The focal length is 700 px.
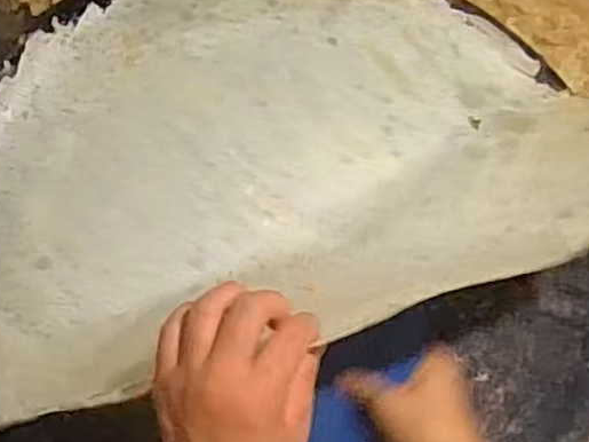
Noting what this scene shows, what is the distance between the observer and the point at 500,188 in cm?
57.1

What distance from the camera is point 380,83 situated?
0.662 meters

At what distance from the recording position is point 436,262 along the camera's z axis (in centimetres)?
51.3

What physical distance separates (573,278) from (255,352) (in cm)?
34.9

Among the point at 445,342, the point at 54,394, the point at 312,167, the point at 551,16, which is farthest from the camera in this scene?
the point at 551,16

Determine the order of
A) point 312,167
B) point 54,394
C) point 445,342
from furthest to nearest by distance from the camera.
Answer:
1. point 312,167
2. point 445,342
3. point 54,394

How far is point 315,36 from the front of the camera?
67.8 cm

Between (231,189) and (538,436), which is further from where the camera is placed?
(231,189)

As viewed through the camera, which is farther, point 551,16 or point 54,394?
point 551,16

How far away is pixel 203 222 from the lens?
1.968 feet

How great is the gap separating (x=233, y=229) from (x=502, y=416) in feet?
0.848

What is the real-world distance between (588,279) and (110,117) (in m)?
0.433

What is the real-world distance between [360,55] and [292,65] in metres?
0.065

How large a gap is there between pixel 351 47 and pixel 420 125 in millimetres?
102

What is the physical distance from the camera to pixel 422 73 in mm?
670

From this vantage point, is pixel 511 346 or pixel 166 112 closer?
pixel 511 346

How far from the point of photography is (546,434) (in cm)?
54.3

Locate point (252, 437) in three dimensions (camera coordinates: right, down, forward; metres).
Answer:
(-0.021, 0.103, 0.330)

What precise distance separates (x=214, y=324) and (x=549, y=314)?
0.336m

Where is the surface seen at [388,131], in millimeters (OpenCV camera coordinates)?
(83, -80, 638)

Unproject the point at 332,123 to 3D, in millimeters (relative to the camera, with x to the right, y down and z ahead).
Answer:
(33, -88, 639)

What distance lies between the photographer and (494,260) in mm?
495

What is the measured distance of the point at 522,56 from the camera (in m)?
0.671
